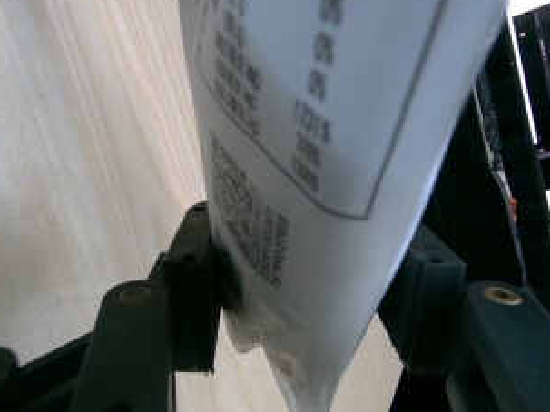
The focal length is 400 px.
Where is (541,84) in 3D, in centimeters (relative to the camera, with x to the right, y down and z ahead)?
(90.9, -41.5, 137.3)

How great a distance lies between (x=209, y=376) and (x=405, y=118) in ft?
0.719

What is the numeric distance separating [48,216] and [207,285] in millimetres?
123

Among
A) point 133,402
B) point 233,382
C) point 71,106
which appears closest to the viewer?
point 133,402

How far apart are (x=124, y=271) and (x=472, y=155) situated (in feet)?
3.414

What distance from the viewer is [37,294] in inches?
6.07

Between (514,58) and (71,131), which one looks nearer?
(71,131)

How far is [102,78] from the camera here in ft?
0.654

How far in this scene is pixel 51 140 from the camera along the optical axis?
17.0 centimetres

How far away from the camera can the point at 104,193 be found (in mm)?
188

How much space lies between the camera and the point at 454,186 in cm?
107.8

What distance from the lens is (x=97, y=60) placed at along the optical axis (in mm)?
198

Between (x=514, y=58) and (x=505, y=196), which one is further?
(x=514, y=58)

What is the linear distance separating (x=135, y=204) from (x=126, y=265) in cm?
3.3

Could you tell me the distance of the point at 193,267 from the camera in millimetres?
73

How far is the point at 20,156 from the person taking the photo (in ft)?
0.518

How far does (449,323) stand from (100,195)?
0.164m

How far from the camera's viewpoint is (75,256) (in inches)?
6.72

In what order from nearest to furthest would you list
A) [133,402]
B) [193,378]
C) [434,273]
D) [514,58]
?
[133,402], [434,273], [193,378], [514,58]

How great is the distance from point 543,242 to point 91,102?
5.937 feet

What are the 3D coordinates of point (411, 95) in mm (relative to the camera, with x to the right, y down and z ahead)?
(14, -12, 42)

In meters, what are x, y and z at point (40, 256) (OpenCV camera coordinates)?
(-0.097, 0.021, 0.158)

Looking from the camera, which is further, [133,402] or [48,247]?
[48,247]
